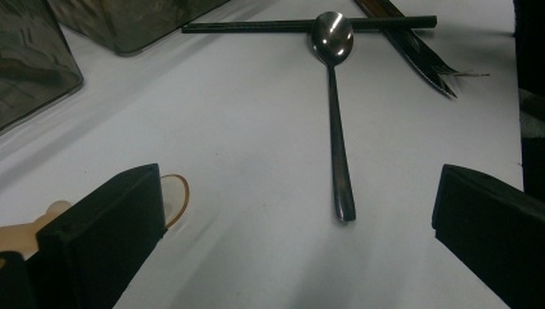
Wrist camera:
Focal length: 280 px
distance camera to the point at (57,22) - 146 millimetres
nearest pick (the point at (312,116), the point at (166,287)) - The point at (166,287)
farthest of the point at (88,133) and the spoon seen at (337,116) - The spoon seen at (337,116)
estimated depth of the point at (364,112) - 193 millimetres
the spoon seen at (337,116) to the point at (336,278) straight line - 102 millimetres
more distant: the point at (86,117) or the point at (336,278) - The point at (86,117)
